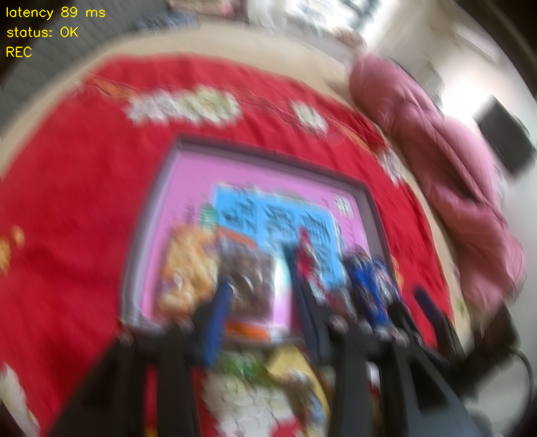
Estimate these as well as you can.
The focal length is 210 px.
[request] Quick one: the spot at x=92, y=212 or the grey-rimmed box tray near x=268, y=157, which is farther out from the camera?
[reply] the grey-rimmed box tray near x=268, y=157
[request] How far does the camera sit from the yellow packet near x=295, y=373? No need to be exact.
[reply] 135 mm
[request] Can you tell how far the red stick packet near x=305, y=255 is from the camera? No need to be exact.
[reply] 209 mm
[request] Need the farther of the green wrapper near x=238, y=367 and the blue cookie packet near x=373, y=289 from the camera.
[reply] the blue cookie packet
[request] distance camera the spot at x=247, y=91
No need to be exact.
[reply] 389 mm
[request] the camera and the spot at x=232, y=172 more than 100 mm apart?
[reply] yes
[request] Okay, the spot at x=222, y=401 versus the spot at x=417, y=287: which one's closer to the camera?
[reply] the spot at x=222, y=401
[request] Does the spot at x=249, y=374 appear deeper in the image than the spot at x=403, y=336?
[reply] yes
